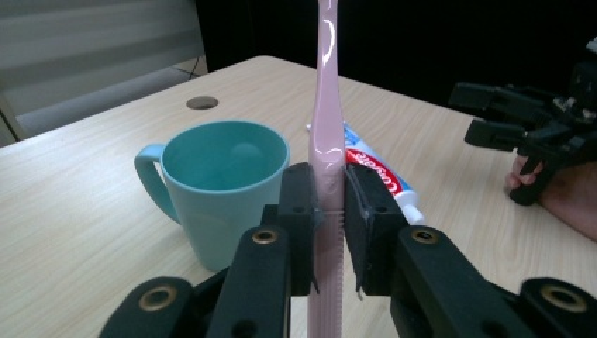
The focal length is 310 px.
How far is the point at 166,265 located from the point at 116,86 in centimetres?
167.9

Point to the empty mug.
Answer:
(217, 190)

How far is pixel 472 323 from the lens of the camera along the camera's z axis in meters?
0.048

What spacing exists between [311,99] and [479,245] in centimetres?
33.1

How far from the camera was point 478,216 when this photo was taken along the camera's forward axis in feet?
1.038

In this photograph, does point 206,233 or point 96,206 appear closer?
point 206,233

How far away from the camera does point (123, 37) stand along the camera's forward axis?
1349 mm

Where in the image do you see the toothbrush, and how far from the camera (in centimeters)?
(325, 127), 10.2 centimeters

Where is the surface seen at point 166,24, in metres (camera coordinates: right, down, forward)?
(-0.651, -0.714, 1.497)

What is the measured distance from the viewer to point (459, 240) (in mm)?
289

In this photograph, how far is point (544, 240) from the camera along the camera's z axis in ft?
0.968

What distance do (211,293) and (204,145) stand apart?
0.188 m

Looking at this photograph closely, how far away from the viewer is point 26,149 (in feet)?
1.176

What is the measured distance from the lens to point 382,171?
314mm

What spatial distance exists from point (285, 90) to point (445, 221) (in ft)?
1.122

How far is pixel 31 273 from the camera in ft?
0.778

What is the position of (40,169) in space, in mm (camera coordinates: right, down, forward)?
(-284, 0, 333)

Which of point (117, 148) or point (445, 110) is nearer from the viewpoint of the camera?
point (117, 148)

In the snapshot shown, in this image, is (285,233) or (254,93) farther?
(254,93)
